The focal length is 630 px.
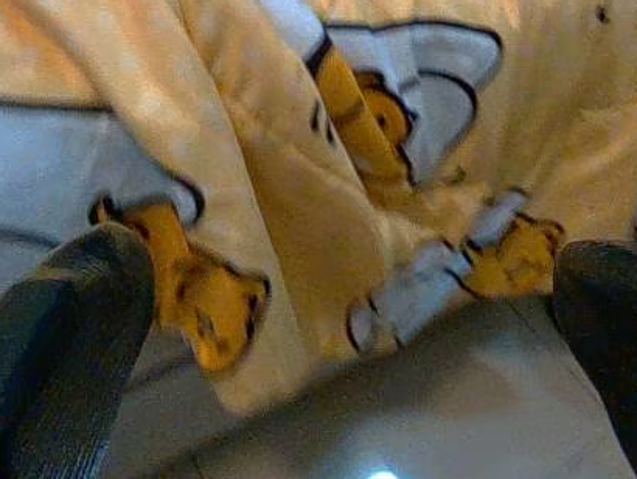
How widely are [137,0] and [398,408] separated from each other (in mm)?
663

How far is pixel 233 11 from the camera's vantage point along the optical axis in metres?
0.340

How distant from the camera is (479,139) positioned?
0.513 metres

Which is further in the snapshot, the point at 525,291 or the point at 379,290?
the point at 525,291

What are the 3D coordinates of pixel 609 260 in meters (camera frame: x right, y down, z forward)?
(0.042, 0.003, 0.091)

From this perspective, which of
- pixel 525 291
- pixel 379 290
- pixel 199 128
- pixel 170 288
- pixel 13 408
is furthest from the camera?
pixel 525 291

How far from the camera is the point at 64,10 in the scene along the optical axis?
0.987 feet

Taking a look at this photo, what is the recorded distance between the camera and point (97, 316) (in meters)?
0.080

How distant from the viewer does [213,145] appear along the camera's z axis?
0.348 m

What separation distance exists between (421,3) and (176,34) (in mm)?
190

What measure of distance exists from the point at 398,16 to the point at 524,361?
0.627m

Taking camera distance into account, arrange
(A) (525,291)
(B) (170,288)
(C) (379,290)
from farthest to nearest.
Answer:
1. (A) (525,291)
2. (C) (379,290)
3. (B) (170,288)

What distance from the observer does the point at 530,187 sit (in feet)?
2.088

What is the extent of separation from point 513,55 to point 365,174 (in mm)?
154

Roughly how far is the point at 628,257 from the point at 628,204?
645mm

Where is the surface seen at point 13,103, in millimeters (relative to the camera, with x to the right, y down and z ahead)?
(-151, -67, 304)

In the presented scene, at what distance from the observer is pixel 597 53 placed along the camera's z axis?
563mm

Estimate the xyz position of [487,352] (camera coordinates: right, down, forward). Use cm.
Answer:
(23.8, 15.9, 90.7)

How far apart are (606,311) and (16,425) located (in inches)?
2.96

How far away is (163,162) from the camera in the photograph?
1.117ft

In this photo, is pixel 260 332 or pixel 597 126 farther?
pixel 597 126

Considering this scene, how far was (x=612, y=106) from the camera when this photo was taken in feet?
2.013

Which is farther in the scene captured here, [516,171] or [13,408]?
[516,171]
